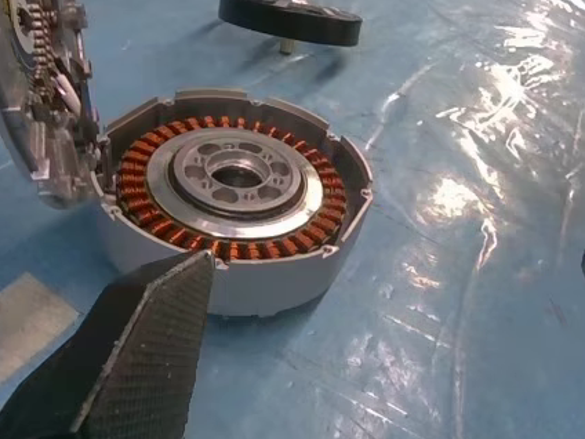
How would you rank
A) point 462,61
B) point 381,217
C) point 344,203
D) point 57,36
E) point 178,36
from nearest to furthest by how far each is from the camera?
point 57,36, point 344,203, point 381,217, point 178,36, point 462,61

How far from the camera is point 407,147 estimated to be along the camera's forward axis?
27.5 cm

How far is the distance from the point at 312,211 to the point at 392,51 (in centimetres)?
21.6

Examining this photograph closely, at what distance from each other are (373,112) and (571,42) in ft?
0.85

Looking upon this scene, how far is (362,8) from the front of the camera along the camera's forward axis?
0.40 metres

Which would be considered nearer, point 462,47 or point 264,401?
point 264,401

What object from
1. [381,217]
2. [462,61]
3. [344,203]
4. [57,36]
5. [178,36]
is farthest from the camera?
[462,61]

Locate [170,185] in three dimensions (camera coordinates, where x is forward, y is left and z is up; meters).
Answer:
(0.177, 0.038, 0.011)

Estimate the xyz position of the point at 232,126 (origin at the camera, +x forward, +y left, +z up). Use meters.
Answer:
(0.213, 0.023, 0.036)

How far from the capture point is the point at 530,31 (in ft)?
1.45

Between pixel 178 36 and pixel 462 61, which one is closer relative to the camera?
pixel 178 36

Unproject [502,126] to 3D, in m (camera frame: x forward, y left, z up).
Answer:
(0.311, -0.124, 0.055)

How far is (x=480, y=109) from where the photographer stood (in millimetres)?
322

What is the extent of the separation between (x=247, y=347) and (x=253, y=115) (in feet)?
0.30

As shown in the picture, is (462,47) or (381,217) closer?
(381,217)

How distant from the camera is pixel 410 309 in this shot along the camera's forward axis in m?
0.19

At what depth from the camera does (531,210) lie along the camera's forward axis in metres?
0.25

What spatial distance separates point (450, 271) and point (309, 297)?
6.8 cm

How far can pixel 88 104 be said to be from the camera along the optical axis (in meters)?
0.17

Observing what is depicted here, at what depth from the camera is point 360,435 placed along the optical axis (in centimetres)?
15.7

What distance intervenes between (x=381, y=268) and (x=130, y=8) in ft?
0.76

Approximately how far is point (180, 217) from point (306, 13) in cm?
17.3

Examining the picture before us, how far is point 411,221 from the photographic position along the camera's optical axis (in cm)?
23.1
